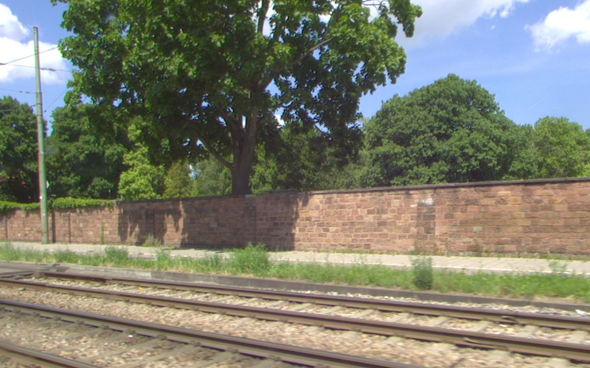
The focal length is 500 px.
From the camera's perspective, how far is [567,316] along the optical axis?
6663 mm

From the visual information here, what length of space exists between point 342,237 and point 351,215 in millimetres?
797

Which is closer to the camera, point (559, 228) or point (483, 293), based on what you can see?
point (483, 293)

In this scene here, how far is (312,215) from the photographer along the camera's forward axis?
1748 cm

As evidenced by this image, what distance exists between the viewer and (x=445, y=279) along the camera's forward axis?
894cm

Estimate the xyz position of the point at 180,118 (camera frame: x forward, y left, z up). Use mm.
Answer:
(19590, 4202, 2324)

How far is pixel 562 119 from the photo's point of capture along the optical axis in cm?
6834

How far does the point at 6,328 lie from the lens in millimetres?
7739

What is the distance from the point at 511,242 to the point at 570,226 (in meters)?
1.57

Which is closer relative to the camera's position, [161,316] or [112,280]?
[161,316]

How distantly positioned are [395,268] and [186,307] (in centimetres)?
542

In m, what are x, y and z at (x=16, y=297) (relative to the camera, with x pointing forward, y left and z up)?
(10.61, 5.50, -2.21)

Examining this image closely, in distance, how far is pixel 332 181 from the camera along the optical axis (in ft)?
251

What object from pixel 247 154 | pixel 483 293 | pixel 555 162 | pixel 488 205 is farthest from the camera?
pixel 555 162

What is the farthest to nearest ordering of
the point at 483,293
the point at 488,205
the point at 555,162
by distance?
the point at 555,162
the point at 488,205
the point at 483,293

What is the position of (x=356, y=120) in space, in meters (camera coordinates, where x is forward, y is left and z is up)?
(21.73, -2.68, 2.66)

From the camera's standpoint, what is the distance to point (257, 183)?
256 ft

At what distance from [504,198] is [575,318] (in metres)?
7.05

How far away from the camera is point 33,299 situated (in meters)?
10.2

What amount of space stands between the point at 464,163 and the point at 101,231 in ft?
124

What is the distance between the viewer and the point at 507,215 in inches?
517

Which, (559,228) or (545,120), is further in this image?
(545,120)

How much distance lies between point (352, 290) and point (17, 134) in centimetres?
8512
